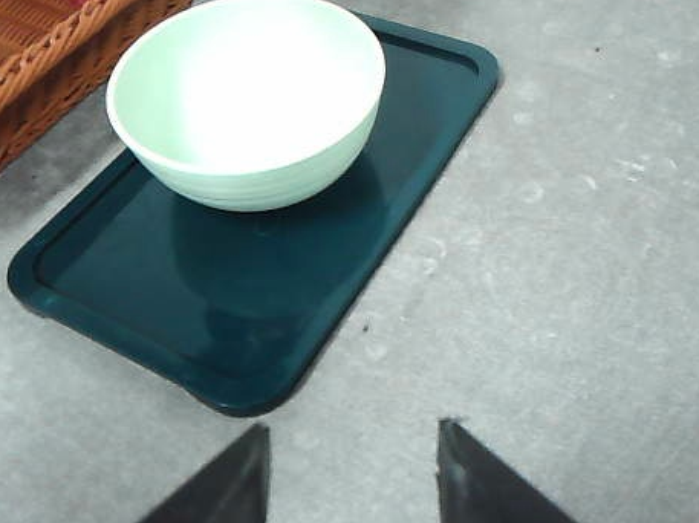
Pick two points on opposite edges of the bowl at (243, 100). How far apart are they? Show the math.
True span ≈ 12.7 cm
Opposite edges: (107, 101), (378, 101)
Span in pixels = 378 − 107 = 271 px
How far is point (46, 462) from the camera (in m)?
0.292
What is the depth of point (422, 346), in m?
0.313
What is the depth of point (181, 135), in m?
0.367
